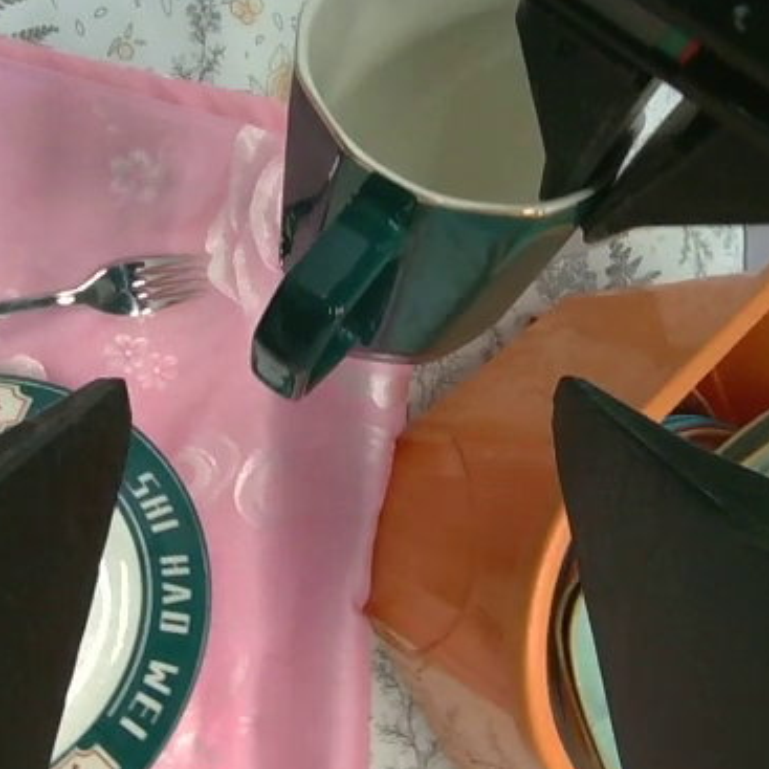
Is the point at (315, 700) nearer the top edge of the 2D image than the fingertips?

No.

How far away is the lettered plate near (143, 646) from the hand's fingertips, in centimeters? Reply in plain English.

Distance from the fingertips to the lettered plate near (143, 646): 26.0 cm.

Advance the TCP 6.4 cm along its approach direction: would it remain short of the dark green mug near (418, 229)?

No.

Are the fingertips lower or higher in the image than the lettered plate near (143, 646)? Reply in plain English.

In the image, the fingertips appear higher than the lettered plate near (143, 646).

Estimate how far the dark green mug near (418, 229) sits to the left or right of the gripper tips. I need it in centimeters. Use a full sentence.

The arm's lateral step to align the jaws with the dark green mug near (418, 229) is 1.6 cm to the right.

